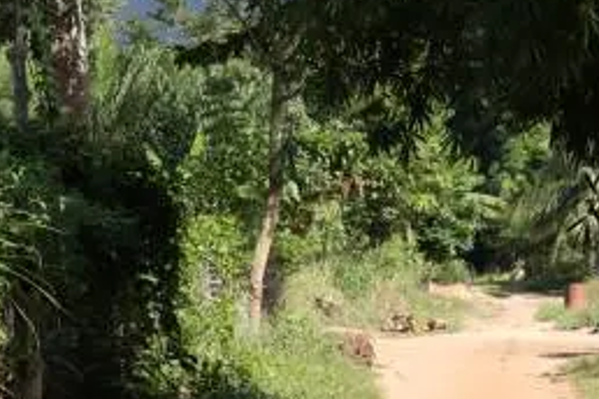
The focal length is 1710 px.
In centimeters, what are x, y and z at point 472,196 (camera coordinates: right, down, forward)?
(524, -11, 5215)

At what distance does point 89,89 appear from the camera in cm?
1908

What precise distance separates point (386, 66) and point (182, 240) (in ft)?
9.74

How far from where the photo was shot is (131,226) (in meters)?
13.4

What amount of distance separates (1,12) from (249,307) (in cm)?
779

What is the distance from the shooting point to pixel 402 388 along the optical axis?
28088 millimetres

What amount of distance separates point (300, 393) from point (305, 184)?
41.3 feet

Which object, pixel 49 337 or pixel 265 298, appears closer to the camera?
pixel 49 337

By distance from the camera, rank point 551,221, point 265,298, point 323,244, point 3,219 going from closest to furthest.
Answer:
point 3,219, point 265,298, point 323,244, point 551,221

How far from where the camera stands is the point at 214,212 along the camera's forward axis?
2120 cm

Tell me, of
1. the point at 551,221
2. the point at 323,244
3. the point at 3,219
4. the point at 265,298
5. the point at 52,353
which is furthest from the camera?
the point at 551,221

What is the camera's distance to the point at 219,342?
1803cm

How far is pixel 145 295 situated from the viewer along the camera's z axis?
14535 millimetres

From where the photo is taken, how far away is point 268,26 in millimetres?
13840

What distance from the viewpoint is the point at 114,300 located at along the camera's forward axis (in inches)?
552

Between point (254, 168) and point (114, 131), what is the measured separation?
12377mm

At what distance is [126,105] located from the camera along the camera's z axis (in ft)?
48.6

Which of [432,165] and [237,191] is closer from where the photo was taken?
[237,191]

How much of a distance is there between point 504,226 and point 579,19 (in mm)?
51321

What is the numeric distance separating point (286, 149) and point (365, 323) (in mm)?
21988

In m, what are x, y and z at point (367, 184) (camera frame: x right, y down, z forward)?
(1.53, -0.34, 38.46)

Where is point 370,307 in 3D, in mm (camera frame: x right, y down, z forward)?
(1833, 2798, 44503)

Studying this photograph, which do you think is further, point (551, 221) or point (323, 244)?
point (551, 221)
